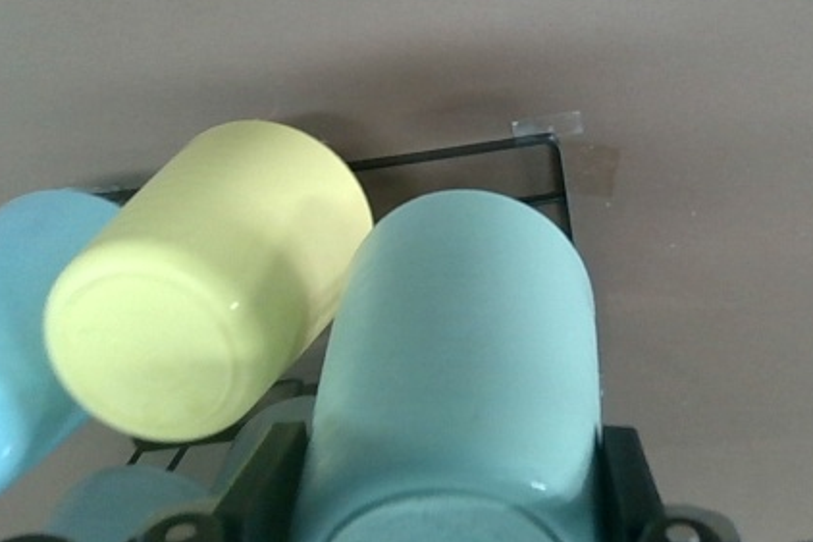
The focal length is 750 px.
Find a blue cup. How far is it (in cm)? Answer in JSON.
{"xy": [445, 519], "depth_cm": 12.7}
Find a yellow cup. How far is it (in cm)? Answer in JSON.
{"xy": [209, 282], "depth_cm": 17.9}
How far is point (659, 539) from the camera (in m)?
0.11
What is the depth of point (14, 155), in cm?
33.3
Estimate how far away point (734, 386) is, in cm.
36.7
